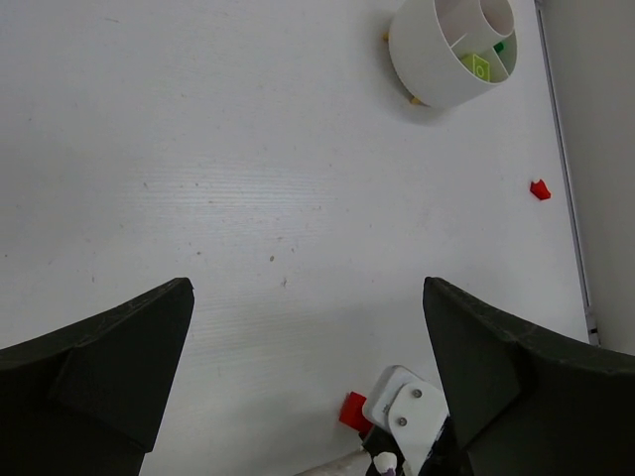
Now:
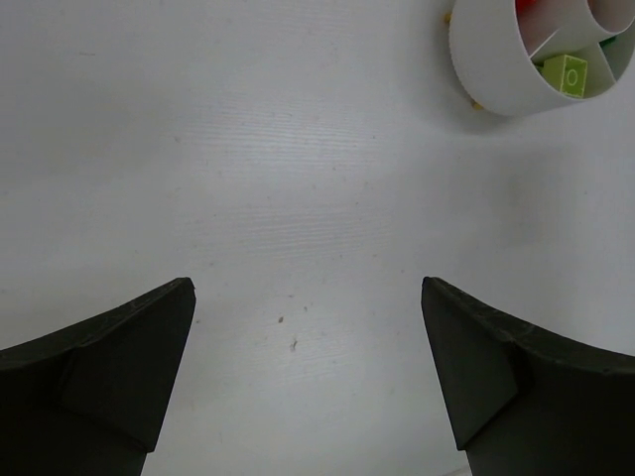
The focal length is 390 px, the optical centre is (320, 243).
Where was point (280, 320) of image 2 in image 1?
[271, 259]
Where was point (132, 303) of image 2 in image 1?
on the gripper
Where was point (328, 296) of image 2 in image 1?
[312, 241]
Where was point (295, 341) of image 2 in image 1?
[285, 280]
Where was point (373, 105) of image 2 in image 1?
[337, 91]
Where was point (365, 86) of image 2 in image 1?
[330, 76]
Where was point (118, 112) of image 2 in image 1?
[135, 67]
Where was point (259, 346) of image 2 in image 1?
[253, 282]
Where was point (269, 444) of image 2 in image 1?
[265, 382]
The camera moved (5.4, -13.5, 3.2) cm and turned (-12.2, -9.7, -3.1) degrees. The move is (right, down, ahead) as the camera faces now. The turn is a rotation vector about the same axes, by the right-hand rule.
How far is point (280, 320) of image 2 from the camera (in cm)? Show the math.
Same point in image 1: (271, 259)
Lens distortion: small
With the camera's turn undone = (271, 259) rotated by (12.2, 9.7, 3.1) degrees = (339, 174)
Parallax in y = 174 - 320 = -146 px
Pixels from centre = 174 - 243 = -69 px
Depth = (focal length * move down - pixels from centre * move ahead) / parallax = (390 * (-13.5) - (-69) * 3.2) / (-146) = (-5265 - (-220.8)) / (-146) = -5044.2 / (-146) = 34.5 cm
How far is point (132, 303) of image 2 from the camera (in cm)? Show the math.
Same point in image 1: it moves with the camera, so can't triangulate
Depth ~ 11.4 cm
